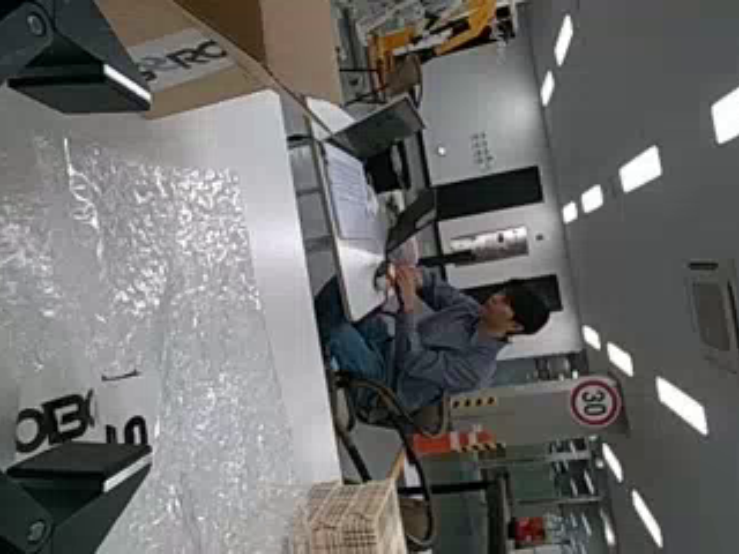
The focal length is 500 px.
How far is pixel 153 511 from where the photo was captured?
29.4 cm

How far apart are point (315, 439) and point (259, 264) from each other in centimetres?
22.2

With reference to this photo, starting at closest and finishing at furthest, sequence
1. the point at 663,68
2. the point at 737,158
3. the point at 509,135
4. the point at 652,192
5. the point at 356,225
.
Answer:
the point at 356,225 < the point at 737,158 < the point at 663,68 < the point at 652,192 < the point at 509,135

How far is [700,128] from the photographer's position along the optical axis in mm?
3523

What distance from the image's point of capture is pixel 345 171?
134.6 cm

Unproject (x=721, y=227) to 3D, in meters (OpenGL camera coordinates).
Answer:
(2.505, 0.354, -3.468)

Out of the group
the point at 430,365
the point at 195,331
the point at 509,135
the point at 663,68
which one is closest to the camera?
the point at 195,331

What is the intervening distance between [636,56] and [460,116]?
3.521 m

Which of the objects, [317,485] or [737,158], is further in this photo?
[737,158]

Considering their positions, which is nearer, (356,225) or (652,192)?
(356,225)

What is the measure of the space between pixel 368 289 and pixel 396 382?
72.8cm

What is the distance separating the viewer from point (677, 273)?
14.127 feet

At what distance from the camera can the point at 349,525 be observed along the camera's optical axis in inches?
18.19

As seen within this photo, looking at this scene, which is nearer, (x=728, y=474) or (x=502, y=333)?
(x=502, y=333)

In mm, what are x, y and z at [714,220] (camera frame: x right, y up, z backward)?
(2515, 413, -3553)

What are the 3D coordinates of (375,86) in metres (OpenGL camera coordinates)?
(0.068, 2.139, -5.604)

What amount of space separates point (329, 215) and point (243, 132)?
64.5 cm

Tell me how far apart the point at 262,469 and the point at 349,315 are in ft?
2.615

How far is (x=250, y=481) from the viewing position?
0.400 metres

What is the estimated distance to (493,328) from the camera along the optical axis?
6.975 feet

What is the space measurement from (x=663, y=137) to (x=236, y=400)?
4762 millimetres

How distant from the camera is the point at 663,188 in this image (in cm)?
431.9

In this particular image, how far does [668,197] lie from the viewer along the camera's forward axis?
4249mm
